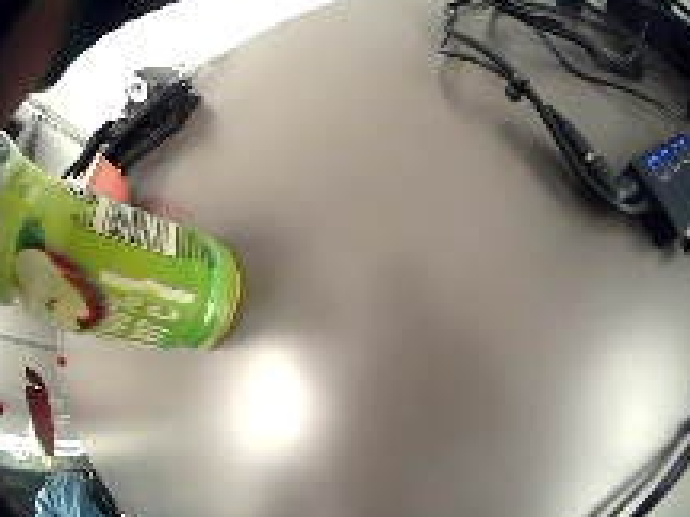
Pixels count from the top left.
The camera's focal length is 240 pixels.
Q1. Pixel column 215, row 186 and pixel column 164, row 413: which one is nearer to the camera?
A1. Pixel column 164, row 413

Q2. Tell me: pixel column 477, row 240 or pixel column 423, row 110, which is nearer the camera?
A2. Pixel column 477, row 240

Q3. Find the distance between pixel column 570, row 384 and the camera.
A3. About 58 mm

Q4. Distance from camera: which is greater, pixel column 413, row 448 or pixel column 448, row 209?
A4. Pixel column 448, row 209

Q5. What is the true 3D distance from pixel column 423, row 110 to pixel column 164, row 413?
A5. About 235 mm

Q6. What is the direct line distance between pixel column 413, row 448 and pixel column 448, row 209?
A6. About 99 mm

